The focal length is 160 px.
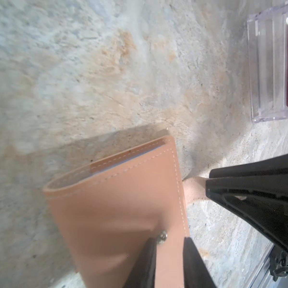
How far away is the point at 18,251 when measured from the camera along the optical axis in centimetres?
8.0

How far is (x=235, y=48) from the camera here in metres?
0.147

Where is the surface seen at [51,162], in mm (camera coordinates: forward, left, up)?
(84, 42, -9)

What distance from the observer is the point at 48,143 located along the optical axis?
0.082 metres

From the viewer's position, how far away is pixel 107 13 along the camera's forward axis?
0.294 feet

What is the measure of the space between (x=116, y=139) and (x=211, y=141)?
9.2cm

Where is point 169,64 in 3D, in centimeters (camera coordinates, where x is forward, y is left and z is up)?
(11.2, -1.8, 5.1)

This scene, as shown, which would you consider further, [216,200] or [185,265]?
[216,200]

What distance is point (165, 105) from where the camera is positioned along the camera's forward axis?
11.3cm

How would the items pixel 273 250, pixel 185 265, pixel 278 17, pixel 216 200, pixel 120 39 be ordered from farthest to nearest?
pixel 273 250
pixel 278 17
pixel 216 200
pixel 120 39
pixel 185 265

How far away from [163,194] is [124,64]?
0.265 ft

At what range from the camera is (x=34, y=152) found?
80 mm

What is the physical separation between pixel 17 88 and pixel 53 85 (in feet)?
0.040

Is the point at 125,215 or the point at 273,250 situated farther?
the point at 273,250

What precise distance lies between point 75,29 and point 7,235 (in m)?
0.091

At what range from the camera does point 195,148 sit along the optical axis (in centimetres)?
13.3

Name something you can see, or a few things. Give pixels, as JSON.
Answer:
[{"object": "clear plastic box", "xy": [267, 74]}]

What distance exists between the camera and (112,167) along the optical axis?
0.090 m
